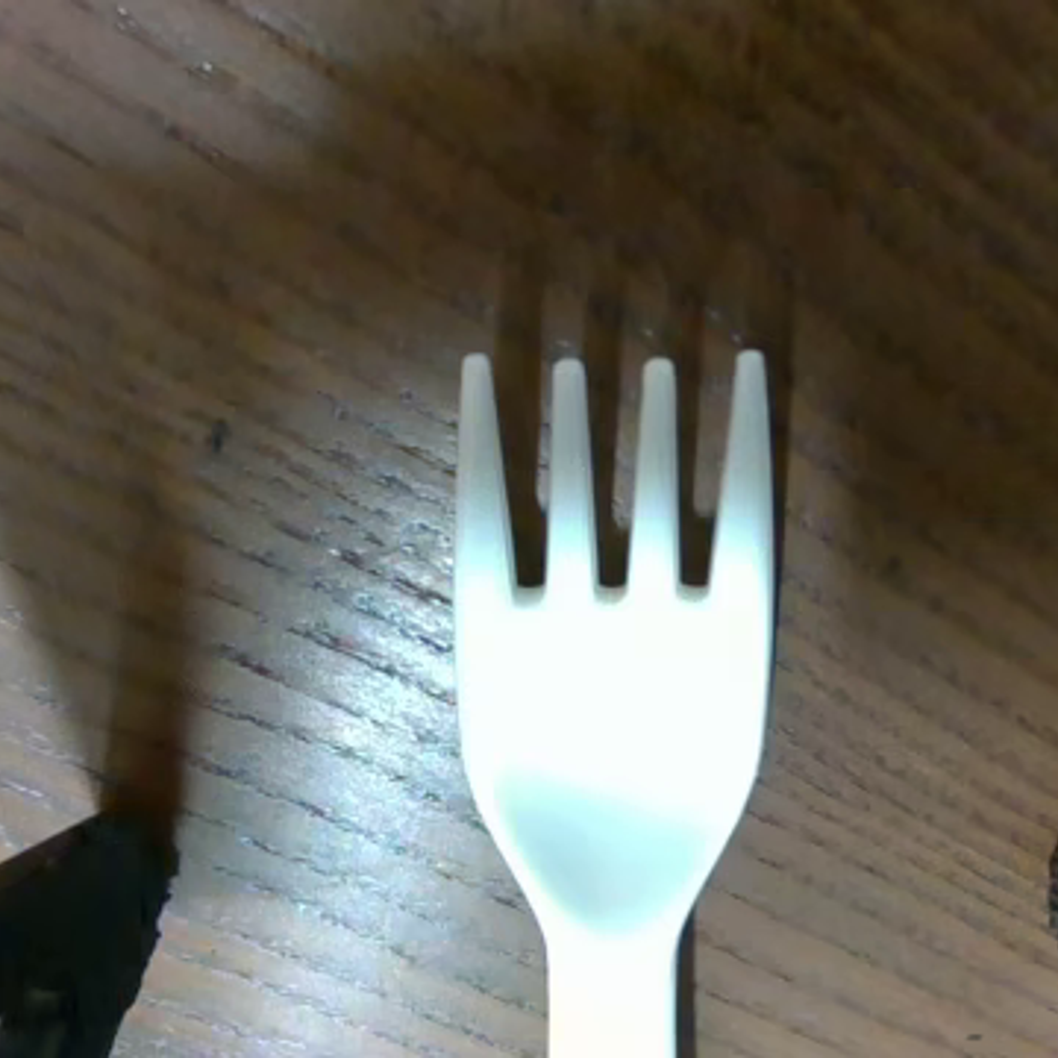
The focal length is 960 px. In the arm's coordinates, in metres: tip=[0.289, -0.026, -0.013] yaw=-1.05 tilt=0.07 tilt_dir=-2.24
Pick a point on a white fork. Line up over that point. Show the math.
White fork: pixel (609, 674)
Where the gripper would land: (587, 868)
Offset right in the image: about 0.001 m
Offset up in the image: about 0.027 m
Image right, in the arm's axes = (cos(yaw), sin(yaw)) = (cos(-1.05), sin(-1.05)) = (0.498, -0.867)
Image up, in the arm's axes = (-sin(yaw), cos(yaw)) = (0.867, 0.498)
Move = offset right * image right + offset up * image up = 0.001 * (0.498, -0.867) + 0.027 * (0.867, 0.498) = (0.024, 0.013) m
Goal = tip + move = (0.289, -0.026) + (0.024, 0.013) = (0.313, -0.013) m
Distance to move = sqrt(0.024^2 + 0.013^2) = 0.027 m
Lined up before the move (within 0.02 m)? 0.027 >= 0.02, so no
